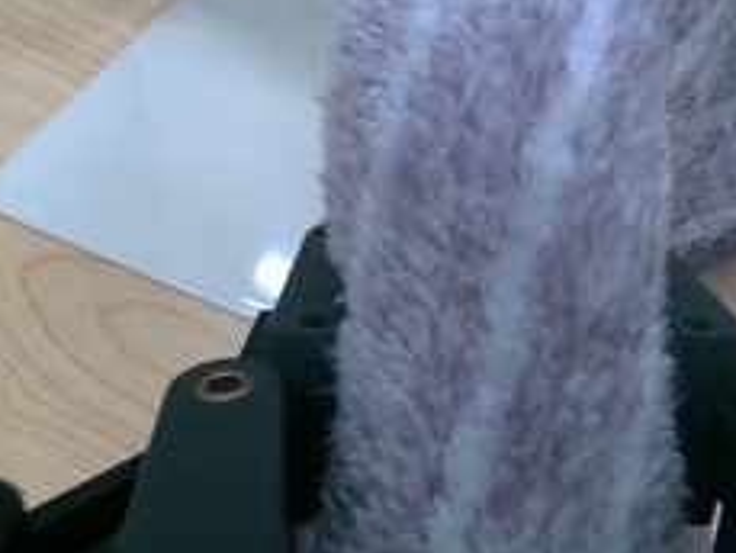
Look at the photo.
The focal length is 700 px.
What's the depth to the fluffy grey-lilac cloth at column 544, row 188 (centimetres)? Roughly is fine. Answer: It's 7 centimeters away.
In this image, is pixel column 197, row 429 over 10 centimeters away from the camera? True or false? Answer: false
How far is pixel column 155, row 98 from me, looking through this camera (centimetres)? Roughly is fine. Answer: 17 centimeters.
